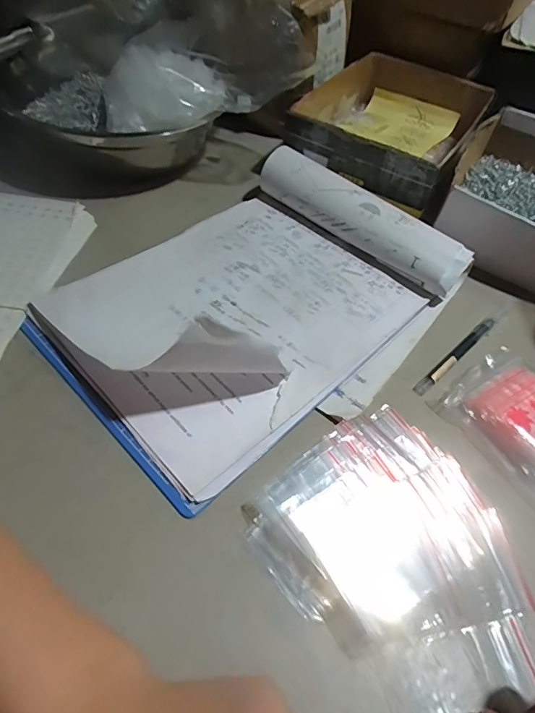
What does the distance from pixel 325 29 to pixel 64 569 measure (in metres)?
0.59

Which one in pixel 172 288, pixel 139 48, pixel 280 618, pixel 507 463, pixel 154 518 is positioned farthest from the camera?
pixel 139 48

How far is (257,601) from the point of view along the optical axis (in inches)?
10.00

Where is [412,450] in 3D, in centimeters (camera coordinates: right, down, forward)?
(10.2, 6.7, 31.3)

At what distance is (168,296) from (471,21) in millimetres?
540

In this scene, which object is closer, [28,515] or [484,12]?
[28,515]

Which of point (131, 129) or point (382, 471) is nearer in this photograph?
point (382, 471)

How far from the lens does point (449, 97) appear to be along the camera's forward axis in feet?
1.97

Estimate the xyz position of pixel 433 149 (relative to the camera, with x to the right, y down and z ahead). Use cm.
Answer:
(20.8, -25.9, 55.6)

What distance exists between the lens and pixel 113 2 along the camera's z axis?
26.46 inches

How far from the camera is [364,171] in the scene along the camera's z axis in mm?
470

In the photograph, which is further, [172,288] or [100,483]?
[172,288]

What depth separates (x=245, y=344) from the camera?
27.6cm

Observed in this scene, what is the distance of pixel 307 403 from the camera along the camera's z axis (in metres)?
0.33

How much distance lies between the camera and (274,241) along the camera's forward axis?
0.44m

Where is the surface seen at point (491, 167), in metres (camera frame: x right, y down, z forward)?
(0.281, -0.238, 0.558)

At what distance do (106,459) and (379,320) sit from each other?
0.793 ft

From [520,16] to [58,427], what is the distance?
77.3 centimetres

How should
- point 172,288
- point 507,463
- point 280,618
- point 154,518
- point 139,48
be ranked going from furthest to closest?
point 139,48, point 172,288, point 507,463, point 154,518, point 280,618

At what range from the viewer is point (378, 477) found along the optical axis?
0.967 ft

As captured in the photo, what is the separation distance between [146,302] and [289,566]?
0.749 feet

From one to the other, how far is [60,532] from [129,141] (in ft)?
1.24

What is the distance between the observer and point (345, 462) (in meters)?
0.30
